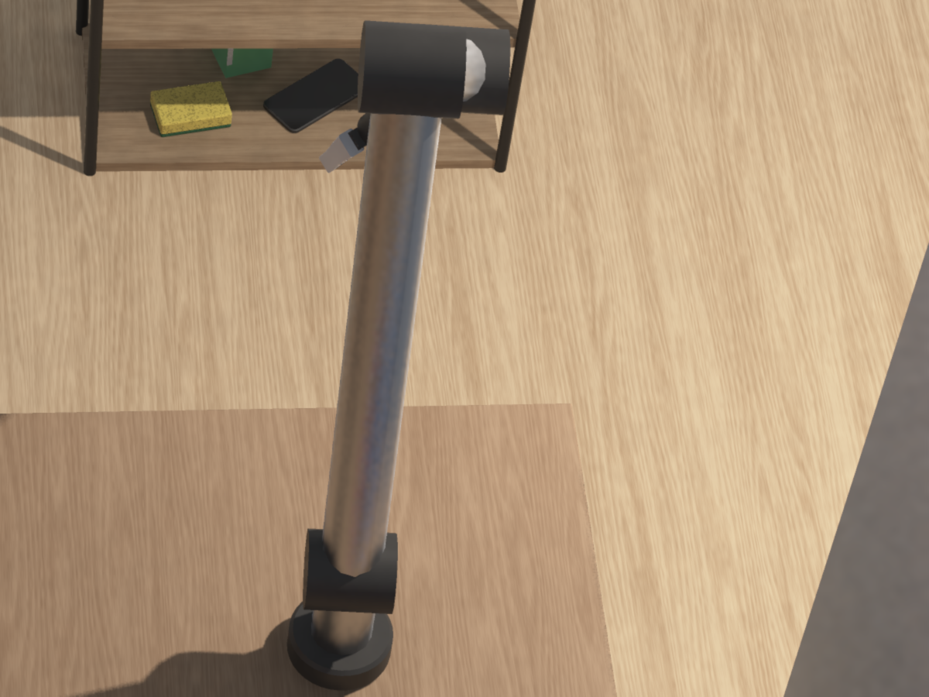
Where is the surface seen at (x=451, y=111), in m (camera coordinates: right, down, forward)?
(-0.011, -0.209, 3.260)

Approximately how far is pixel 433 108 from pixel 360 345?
309 millimetres

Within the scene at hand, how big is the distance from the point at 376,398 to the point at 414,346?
1695mm

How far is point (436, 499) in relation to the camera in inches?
156.00

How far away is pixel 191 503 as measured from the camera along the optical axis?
3924mm

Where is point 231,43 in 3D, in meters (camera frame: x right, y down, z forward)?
(-0.326, -0.427, 5.159)

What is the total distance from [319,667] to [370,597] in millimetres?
126

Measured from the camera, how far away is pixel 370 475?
3.583m

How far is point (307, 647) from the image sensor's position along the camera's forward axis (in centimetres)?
378.4

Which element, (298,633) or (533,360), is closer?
(298,633)

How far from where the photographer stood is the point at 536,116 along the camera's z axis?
5502 millimetres

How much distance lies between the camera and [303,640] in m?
3.788

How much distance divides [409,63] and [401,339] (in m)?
0.336

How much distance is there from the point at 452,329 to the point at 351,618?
1531 mm

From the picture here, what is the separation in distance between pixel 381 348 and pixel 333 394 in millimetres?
1674

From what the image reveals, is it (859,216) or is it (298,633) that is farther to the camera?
(859,216)

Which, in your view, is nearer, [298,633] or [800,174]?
[298,633]

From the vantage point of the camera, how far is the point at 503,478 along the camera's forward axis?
13.092 ft

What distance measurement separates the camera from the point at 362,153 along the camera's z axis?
5395 mm

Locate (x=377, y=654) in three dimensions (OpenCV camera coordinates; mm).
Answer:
(-90, 314, 3788)

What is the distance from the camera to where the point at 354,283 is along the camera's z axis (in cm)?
343.4
